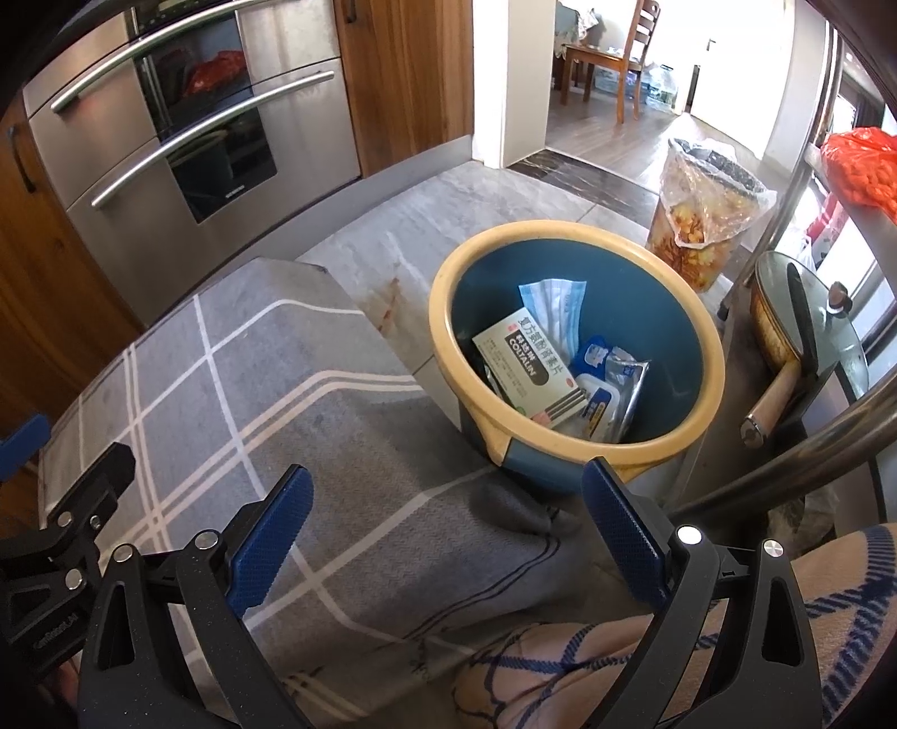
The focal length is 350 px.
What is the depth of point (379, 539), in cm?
20.0
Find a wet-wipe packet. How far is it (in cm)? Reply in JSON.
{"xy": [610, 391], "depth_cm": 35.7}
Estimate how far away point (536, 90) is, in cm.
79.3
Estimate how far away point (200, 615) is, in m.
0.04
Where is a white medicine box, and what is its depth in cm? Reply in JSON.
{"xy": [525, 370], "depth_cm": 32.8}
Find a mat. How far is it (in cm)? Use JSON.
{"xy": [269, 404], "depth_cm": 25.8}
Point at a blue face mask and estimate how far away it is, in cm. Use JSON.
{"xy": [553, 306], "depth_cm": 37.8}
